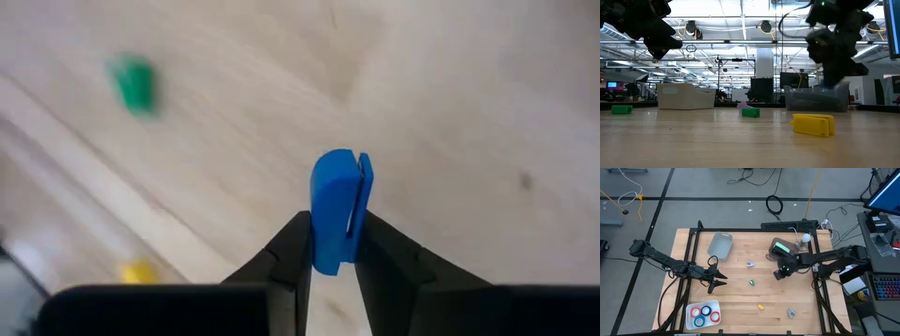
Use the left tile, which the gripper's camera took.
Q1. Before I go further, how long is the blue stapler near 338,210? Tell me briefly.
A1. Around 4 cm, longest side.

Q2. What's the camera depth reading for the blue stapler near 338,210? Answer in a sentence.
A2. I'd estimate 9 cm.

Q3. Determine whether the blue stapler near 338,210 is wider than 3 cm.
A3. no

